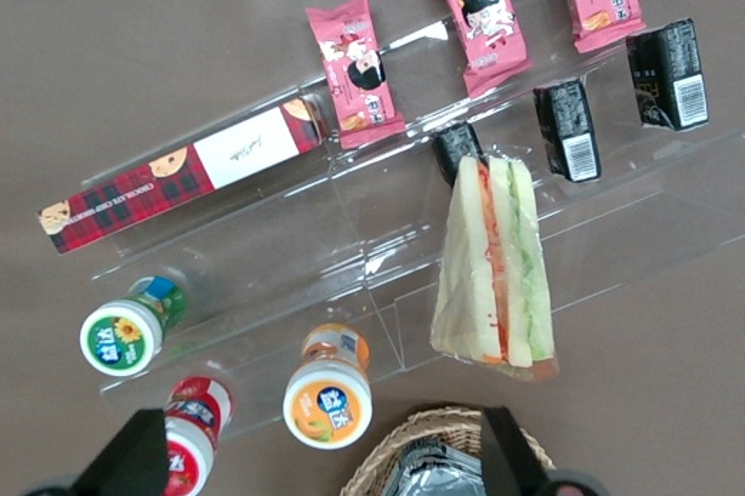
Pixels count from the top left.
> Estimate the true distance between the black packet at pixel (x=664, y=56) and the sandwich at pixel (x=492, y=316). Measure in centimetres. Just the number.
22.5
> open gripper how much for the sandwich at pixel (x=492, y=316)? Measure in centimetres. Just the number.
6.8
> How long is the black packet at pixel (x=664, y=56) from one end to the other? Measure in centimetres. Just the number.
7.1
